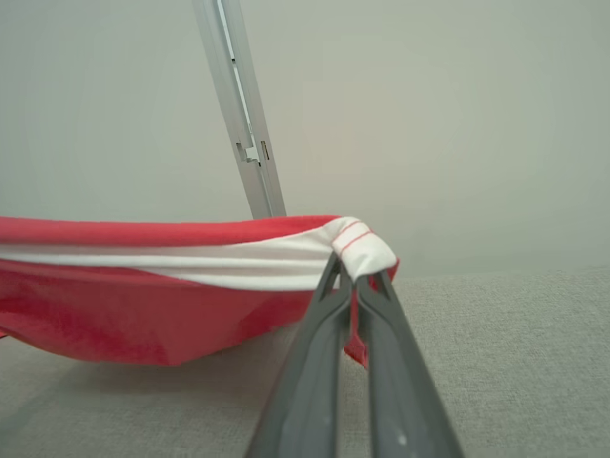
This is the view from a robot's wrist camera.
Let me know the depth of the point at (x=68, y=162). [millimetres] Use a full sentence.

The z-distance from the camera to the point at (x=68, y=162) is 723 mm.

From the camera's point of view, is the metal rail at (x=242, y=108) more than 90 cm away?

No

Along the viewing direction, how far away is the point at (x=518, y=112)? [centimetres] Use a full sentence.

Seen from the camera, the point at (x=518, y=112) lies at a depth of 48.7 cm.

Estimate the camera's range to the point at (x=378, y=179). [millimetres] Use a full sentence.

The camera is separated from the point at (x=378, y=179) by 588 mm.

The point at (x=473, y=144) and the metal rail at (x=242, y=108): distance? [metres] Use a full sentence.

The actual distance between the point at (x=473, y=144) and the metal rail at (x=242, y=108) is close to 0.427 m.

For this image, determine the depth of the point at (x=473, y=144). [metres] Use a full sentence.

The z-distance from the camera to the point at (x=473, y=144) is 0.524 m.

